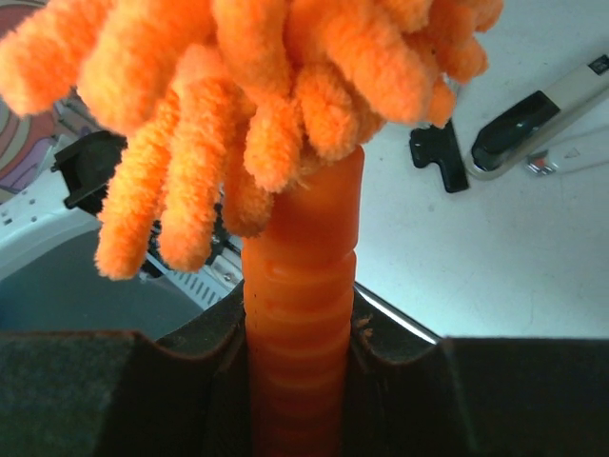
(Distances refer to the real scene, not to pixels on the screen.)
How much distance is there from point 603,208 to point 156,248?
0.489m

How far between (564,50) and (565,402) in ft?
1.367

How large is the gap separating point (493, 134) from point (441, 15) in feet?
0.903

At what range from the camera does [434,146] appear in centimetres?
36.6

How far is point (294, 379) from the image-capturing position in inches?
3.25

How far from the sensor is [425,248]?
0.367 meters

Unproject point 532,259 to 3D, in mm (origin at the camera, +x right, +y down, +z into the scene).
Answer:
(201, 24, 329)

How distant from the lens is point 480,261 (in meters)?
0.346

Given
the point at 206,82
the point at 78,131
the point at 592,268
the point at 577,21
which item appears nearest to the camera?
the point at 206,82

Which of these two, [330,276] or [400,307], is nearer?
[330,276]

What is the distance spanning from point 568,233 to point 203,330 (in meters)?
0.346

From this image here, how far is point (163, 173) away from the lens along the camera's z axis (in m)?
0.064

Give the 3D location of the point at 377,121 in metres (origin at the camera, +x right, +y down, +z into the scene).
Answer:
(0.013, -0.019, 0.065)

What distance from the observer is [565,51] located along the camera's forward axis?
0.339 m

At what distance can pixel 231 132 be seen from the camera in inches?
2.46

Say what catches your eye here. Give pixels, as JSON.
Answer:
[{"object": "chenille strands", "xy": [267, 77]}]

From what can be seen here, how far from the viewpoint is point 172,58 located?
0.053m

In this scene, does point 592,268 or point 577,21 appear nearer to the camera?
point 592,268
